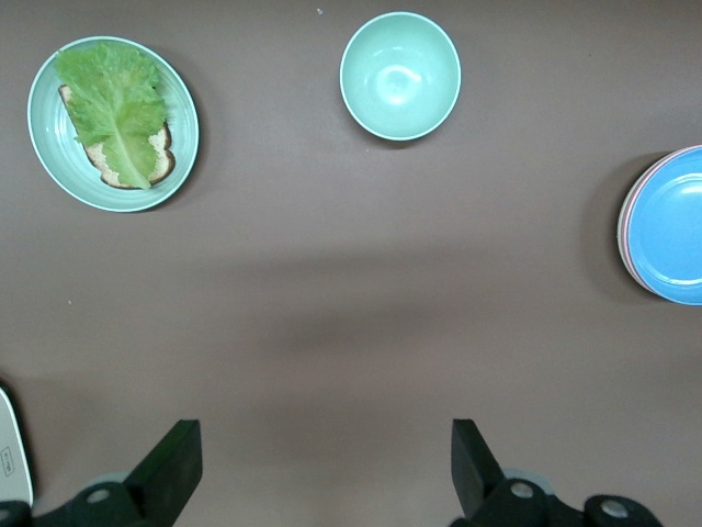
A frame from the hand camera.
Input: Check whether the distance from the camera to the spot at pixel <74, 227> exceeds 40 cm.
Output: Yes
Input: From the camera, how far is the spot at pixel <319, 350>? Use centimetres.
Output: Around 58.8 cm
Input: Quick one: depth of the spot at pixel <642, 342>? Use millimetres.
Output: Around 592 mm
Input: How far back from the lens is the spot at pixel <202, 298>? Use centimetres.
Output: Around 57.2 cm
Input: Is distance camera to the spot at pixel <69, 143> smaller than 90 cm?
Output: Yes
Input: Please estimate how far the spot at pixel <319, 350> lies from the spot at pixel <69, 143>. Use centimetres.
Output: Around 41.1 cm
